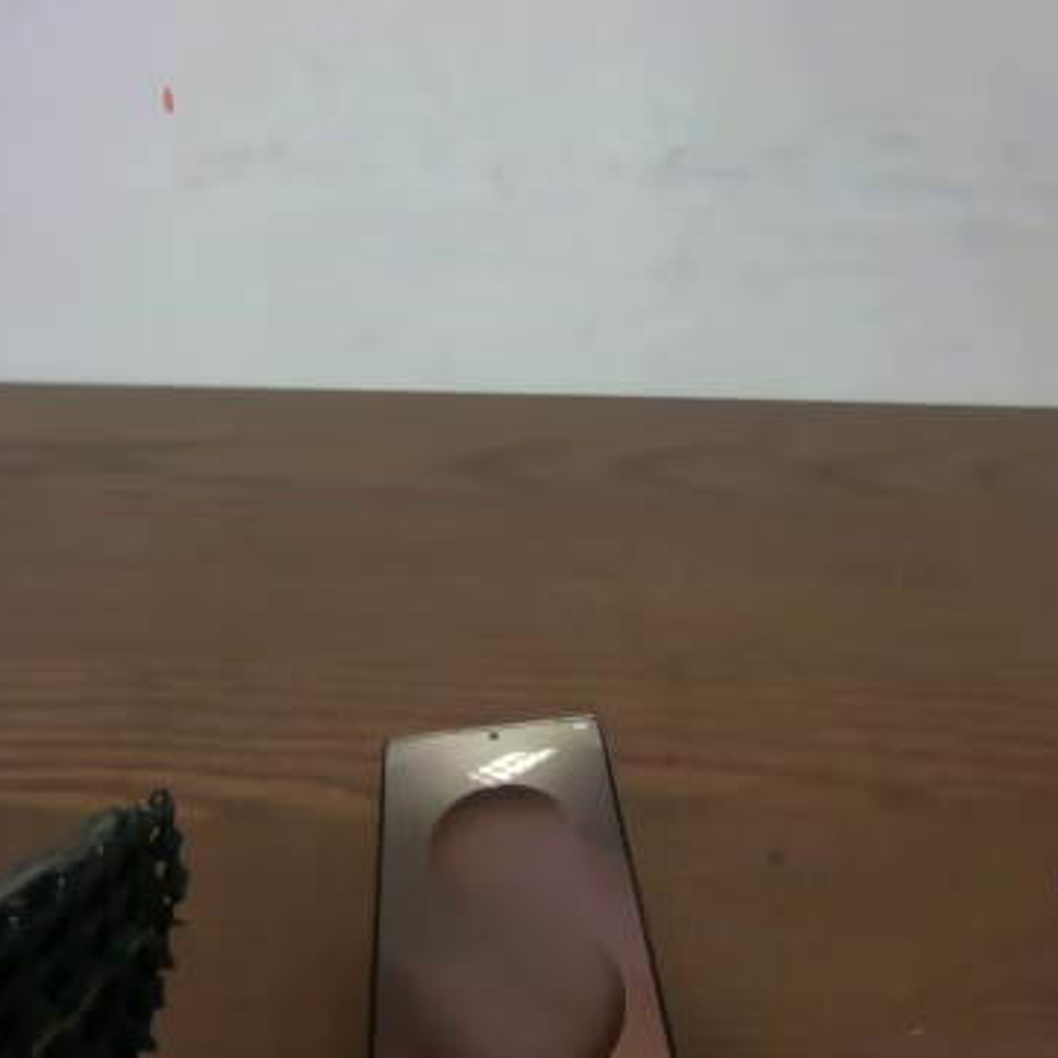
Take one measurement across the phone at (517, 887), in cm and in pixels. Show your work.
Real size: about 7.6 cm
Edges: (377, 887), (636, 887)
Apparent size = 636 - 377 = 259 px
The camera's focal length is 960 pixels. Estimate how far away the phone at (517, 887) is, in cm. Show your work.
Depth = focal length * real size / apparent size = 960 * 7.6 / 259 = 28.2 cm
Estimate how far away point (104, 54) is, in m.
0.505
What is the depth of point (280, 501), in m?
0.482
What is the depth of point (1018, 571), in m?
0.470
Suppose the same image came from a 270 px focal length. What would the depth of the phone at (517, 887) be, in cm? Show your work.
Depth = focal length * real size / apparent size = 270 * 7.6 / 259 = 7.9 cm
